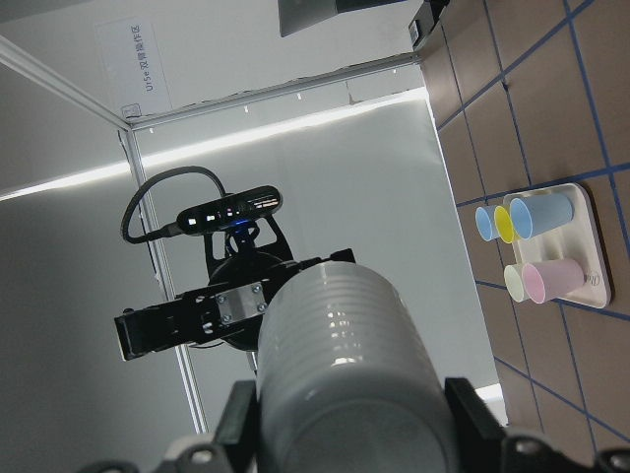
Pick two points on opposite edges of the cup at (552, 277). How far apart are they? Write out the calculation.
True span ≈ 6.5 cm
Endpoints: (551, 260), (555, 296)
Span in pixels = sqrt((555 - 551)^2 + (296 - 260)^2) = 36 px
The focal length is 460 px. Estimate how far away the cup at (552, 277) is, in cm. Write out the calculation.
Depth = focal length * true span / span in pixels = 460 * 6.5 / 36 = 83.1 cm
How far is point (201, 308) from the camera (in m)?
0.305
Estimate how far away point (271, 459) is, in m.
0.125
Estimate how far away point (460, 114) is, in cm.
120.1
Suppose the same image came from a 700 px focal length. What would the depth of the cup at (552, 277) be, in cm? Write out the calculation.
Depth = focal length * true span / span in pixels = 700 * 6.5 / 36 = 126.4 cm
